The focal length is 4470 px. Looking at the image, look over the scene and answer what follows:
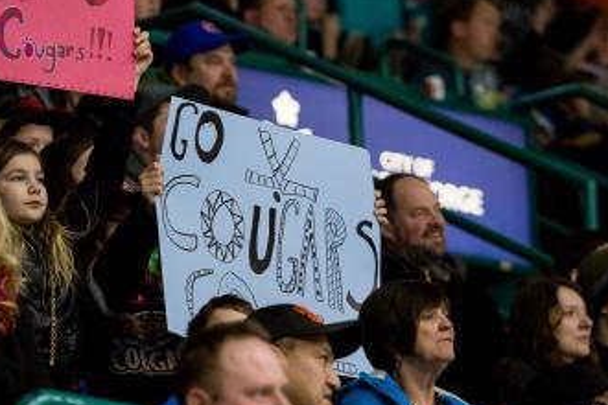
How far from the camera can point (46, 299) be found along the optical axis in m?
13.4

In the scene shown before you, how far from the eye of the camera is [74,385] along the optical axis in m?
13.4

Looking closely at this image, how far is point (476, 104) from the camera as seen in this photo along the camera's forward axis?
2225 centimetres

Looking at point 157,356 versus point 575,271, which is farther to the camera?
point 575,271

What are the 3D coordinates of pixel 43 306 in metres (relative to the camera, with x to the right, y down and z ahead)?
(-0.78, 0.31, 13.36)

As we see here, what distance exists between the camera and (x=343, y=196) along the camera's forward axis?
1473 centimetres

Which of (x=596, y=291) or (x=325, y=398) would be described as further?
(x=596, y=291)

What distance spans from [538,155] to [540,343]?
509cm

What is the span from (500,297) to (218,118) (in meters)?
6.97

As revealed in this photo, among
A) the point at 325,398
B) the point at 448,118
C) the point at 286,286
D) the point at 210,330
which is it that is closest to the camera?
the point at 210,330

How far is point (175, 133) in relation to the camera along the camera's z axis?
13742 millimetres

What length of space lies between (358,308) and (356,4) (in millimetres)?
9326

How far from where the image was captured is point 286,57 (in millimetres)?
18359

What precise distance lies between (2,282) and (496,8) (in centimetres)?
1127

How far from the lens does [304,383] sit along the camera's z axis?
38.6 feet

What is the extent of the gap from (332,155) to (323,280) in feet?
1.80

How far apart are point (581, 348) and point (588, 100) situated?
22.4ft

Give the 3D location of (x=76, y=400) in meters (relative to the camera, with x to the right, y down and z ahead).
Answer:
(-0.50, 0.43, 9.75)

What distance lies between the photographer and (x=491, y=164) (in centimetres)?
2111

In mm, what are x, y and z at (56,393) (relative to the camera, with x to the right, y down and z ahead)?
(-541, 416, 9754)

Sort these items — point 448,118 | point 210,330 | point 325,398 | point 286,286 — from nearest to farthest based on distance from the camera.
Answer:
point 210,330 → point 325,398 → point 286,286 → point 448,118

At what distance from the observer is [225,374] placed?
977 centimetres
